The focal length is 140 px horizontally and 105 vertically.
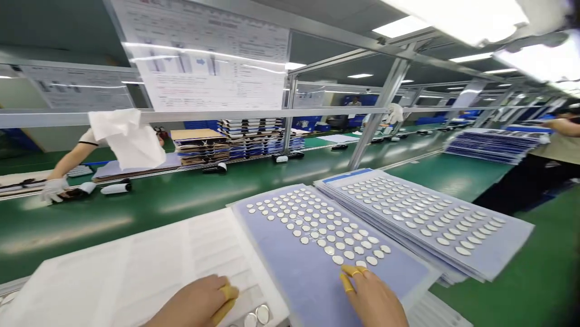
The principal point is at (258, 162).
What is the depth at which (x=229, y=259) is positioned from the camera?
355 mm

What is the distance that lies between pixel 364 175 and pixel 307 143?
118.7cm

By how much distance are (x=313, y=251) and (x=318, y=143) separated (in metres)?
1.814

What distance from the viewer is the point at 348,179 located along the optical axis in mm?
741

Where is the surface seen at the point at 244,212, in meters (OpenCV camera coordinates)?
(-0.053, 0.257, 0.554)

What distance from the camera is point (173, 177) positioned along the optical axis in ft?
3.344

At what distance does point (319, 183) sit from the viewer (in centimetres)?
74.1

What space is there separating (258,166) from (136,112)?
1166 millimetres

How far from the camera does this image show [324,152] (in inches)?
70.57

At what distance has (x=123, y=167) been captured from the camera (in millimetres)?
311

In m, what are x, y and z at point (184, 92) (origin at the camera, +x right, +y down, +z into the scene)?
(-0.150, -0.189, 0.289)

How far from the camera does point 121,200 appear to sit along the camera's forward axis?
805 millimetres

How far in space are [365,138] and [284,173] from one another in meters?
0.985

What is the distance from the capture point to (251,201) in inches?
24.59

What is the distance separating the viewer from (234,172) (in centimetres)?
130.0

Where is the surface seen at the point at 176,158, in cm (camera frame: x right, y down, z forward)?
(-60.5, -3.8, 105.7)
